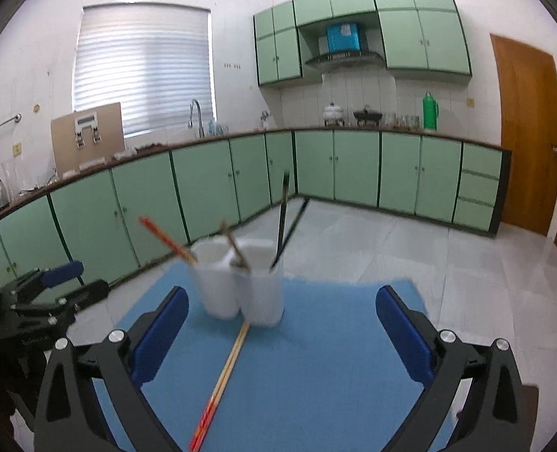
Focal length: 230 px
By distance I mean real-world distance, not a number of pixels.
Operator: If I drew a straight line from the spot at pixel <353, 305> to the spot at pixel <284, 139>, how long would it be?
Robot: 205.6 centimetres.
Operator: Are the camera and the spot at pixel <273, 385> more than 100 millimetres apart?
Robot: Yes.
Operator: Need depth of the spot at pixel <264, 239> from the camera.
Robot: 169.8 centimetres.
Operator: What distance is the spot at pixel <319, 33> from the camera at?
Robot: 186.0 centimetres.
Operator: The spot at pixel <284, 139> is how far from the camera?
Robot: 216.7 centimetres.
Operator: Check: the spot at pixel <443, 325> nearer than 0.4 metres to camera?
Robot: No.
